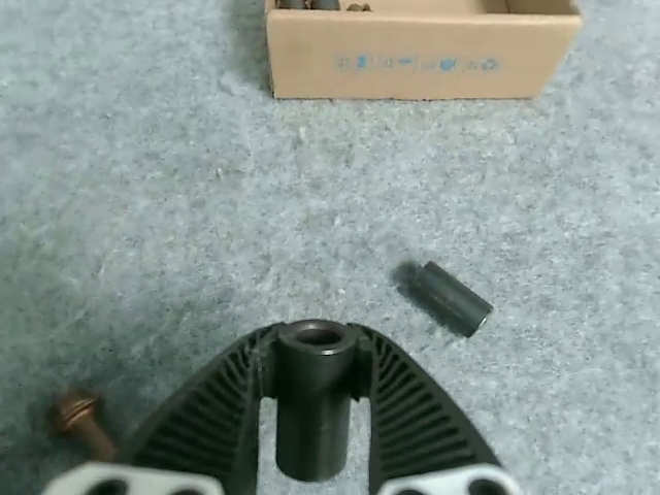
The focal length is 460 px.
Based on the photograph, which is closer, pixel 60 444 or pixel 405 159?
pixel 60 444

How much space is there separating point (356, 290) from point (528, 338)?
0.078m

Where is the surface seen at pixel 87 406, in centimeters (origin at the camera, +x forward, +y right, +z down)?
(17.2, -9.4, 5.9)

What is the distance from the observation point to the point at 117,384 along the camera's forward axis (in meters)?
0.184

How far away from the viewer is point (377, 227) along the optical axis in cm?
22.3

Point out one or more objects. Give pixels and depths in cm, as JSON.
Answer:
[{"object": "black sleeve", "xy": [312, 413], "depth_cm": 11.6}]

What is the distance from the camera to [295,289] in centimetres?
20.6

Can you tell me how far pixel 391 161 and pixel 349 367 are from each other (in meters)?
0.148

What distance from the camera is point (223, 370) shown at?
0.342ft

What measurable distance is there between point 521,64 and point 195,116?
0.173 metres

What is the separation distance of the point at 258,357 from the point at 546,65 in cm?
22.1

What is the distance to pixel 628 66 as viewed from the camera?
28.5cm

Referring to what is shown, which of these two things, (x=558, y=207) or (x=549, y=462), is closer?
(x=549, y=462)

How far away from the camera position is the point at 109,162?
0.230m

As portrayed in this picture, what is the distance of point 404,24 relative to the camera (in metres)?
0.216

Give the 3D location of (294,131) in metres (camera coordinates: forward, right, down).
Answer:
(0.246, -0.025, -0.062)

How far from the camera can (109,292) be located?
200 millimetres

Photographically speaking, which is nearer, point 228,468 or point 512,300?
point 228,468
